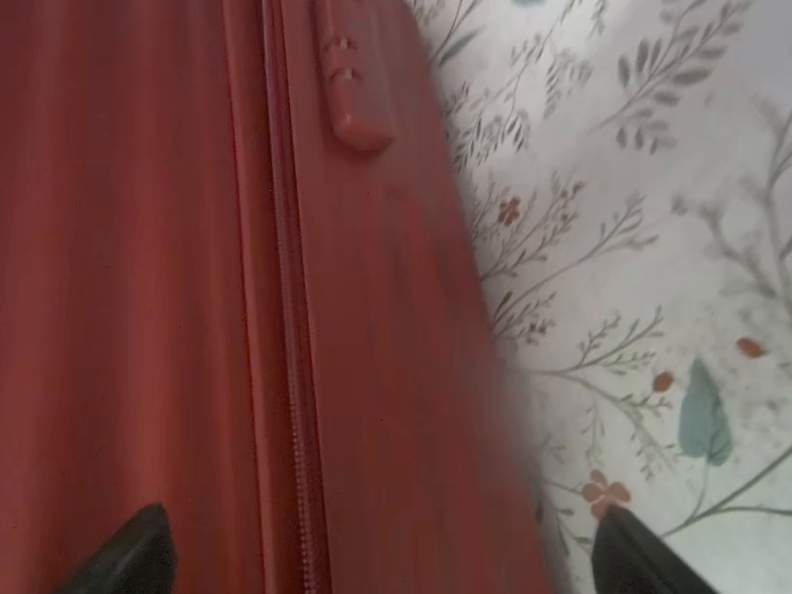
**What's the left-right separation from the fingertips to the red lock @ (352,68) in centimetres? Just the number. Count left as positive.**
1.4

**How far forward along the tool axis does the red lock @ (352,68) sit relative to the gripper's fingertips in centimetres? Just the number.**
14.5

